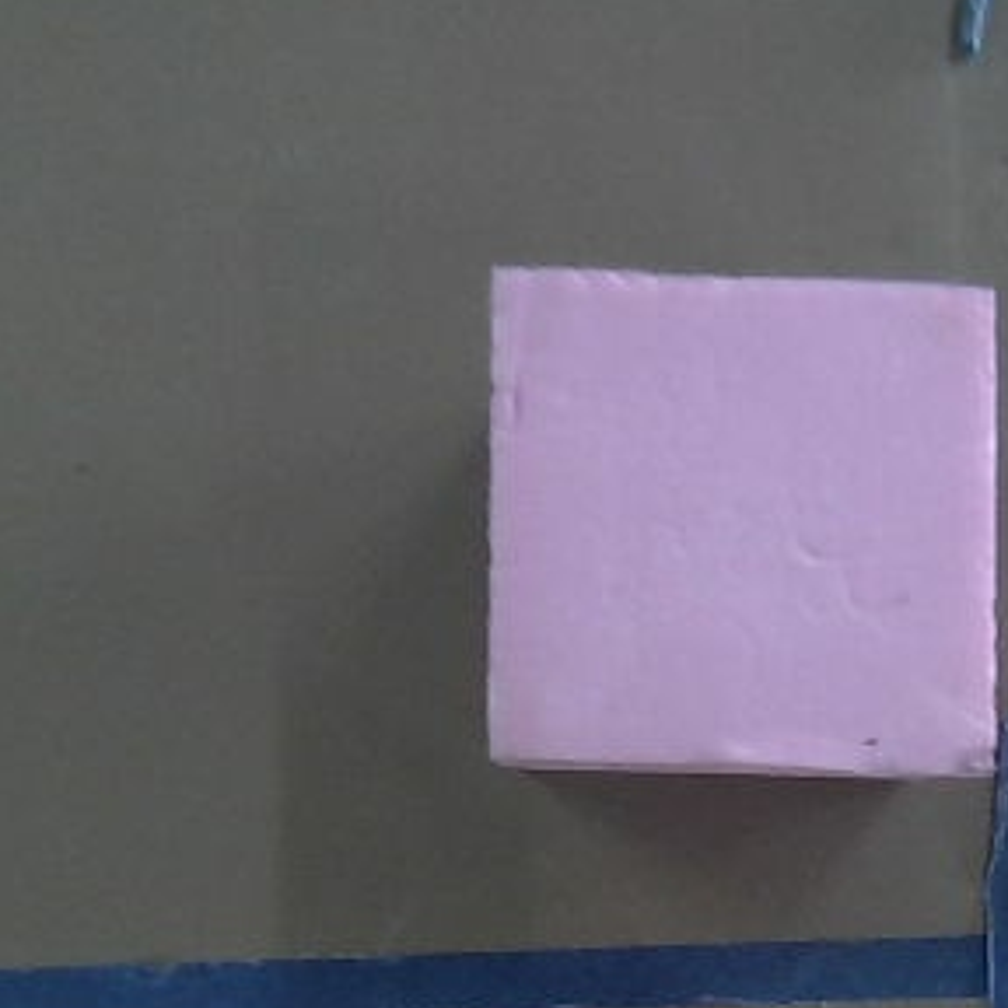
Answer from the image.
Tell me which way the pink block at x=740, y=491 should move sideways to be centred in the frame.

left

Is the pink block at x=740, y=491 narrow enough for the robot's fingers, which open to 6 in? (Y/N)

Y.

